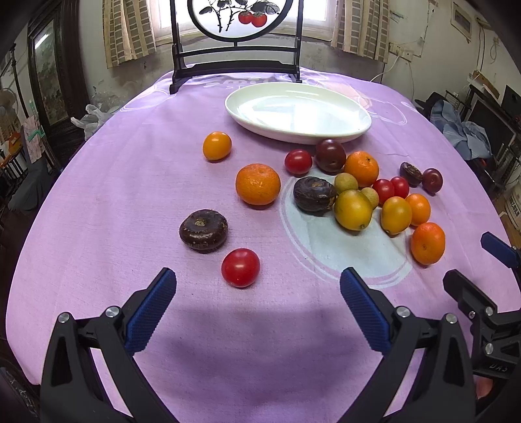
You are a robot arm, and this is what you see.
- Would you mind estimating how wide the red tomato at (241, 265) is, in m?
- About 0.027 m.
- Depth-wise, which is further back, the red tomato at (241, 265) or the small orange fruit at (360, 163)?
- The small orange fruit.
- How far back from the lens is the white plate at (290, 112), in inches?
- About 12.9 in.
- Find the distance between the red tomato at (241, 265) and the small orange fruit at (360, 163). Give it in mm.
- About 173 mm.
